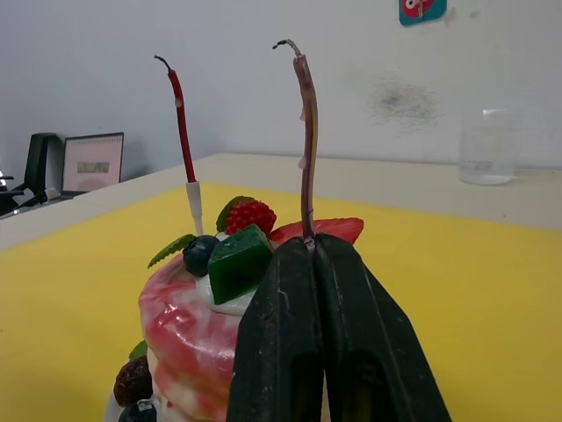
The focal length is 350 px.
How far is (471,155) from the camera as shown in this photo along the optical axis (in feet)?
1.556

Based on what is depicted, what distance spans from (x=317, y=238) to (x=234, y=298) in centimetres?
4.5

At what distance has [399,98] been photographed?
0.605 m

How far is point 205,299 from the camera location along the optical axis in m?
0.123

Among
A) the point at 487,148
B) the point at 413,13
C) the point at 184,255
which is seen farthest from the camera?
the point at 413,13

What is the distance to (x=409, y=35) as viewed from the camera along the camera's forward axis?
0.562m

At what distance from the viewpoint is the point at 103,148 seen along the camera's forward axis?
1185mm

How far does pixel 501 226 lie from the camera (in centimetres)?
32.0

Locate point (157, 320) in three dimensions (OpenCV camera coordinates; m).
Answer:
(-0.045, 0.041, 0.125)

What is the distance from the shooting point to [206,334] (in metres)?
0.114

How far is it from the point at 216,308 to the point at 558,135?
0.575 metres

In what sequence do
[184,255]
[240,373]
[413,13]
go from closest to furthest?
[240,373], [184,255], [413,13]

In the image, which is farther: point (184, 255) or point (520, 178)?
point (520, 178)

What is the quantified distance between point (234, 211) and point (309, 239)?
5.4 centimetres

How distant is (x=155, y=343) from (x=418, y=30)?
0.610 metres

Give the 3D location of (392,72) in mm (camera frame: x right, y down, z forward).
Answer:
(196, -238, 598)

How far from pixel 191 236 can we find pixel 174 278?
18 millimetres

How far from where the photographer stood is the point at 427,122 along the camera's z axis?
0.589 metres

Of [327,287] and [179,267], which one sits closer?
[327,287]

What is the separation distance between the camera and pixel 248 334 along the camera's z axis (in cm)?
6.4

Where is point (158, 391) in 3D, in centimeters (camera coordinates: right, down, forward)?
(-4.8, 7.1, 13.1)

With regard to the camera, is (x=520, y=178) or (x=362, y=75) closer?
(x=520, y=178)
